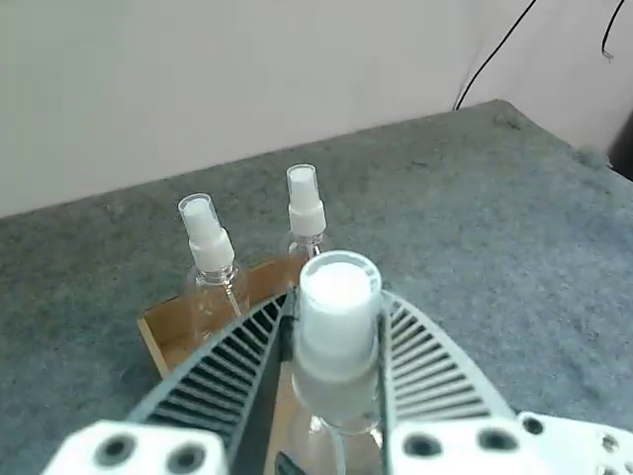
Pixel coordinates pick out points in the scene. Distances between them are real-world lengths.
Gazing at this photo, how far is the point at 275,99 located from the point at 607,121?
2.660 ft

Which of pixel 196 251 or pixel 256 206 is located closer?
pixel 196 251

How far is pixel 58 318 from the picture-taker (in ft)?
1.13

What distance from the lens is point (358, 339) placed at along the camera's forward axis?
11.1 centimetres

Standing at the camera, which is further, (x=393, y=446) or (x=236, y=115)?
(x=236, y=115)

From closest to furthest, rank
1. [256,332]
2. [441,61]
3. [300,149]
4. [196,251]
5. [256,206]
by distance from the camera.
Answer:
[256,332] → [196,251] → [256,206] → [300,149] → [441,61]

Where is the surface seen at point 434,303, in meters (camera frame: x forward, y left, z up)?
(0.391, -0.104, -0.058)

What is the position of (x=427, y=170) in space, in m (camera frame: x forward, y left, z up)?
(0.540, -0.135, 0.080)

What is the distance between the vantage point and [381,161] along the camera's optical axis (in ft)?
1.78

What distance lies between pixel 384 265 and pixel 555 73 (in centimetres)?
55.4

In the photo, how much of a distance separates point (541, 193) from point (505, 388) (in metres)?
0.28

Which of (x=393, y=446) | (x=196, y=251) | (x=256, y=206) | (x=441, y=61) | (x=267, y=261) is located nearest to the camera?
(x=393, y=446)

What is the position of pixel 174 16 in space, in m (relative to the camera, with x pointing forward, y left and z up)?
(0.390, 0.123, 0.191)

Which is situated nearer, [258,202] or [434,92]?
[258,202]

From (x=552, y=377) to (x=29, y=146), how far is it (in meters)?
0.47

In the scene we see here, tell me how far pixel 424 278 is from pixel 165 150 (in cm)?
28.9

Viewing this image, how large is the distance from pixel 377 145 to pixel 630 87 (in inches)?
27.12

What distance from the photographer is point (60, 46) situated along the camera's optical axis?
35.8 centimetres

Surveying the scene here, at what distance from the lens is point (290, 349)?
0.12 meters

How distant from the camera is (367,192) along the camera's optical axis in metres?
0.50

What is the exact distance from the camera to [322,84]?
0.52 metres

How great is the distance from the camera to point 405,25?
530 millimetres

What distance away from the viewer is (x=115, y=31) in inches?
14.66
